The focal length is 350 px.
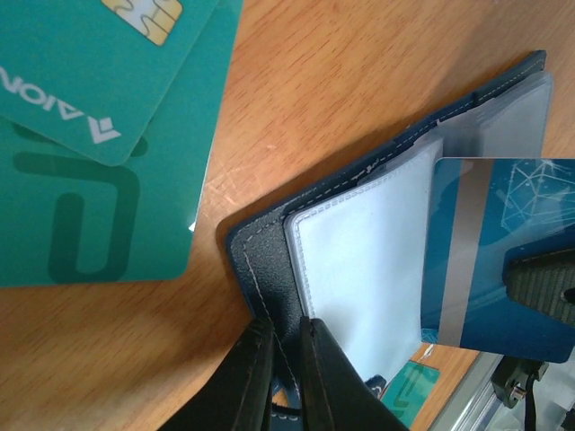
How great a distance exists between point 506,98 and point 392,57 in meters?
0.052

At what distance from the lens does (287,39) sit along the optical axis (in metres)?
0.077

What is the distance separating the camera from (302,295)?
0.318ft

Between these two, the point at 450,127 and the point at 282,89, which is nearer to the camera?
the point at 282,89

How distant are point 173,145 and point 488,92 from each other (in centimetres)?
11.4

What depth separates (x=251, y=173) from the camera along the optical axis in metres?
0.083

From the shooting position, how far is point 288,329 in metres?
0.101

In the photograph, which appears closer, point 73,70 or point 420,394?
point 73,70

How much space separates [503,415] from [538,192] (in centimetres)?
28.9

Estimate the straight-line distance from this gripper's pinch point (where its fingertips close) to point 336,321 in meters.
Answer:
0.019

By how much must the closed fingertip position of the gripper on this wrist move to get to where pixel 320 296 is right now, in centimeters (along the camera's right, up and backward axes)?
(0.9, 1.0, -0.4)

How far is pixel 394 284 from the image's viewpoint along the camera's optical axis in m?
0.118

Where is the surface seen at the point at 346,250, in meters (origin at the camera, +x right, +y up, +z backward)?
(0.017, -0.011, -0.098)

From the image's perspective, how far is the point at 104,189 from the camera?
64mm

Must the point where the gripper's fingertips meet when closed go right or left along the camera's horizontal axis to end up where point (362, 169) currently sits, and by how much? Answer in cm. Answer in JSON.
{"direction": "right", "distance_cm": 2.1}

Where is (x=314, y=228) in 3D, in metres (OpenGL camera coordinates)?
(0.008, -0.004, -0.089)

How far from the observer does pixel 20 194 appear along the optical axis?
0.057 metres

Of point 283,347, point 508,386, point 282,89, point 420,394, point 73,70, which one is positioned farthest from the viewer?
point 508,386

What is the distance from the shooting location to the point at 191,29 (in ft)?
0.208

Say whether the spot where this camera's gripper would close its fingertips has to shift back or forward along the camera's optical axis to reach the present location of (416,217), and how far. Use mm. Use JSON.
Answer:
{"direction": "forward", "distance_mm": 19}

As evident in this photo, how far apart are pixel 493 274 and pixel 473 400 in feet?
0.627

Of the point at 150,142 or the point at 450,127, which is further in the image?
the point at 450,127

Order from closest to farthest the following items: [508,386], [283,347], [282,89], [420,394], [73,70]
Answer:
[73,70] → [282,89] → [283,347] → [420,394] → [508,386]

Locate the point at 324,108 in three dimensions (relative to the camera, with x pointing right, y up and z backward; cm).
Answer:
(1.0, 2.7, -9.0)

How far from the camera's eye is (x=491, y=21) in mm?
122

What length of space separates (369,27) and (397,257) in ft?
0.225

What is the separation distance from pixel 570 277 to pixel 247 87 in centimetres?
11.0
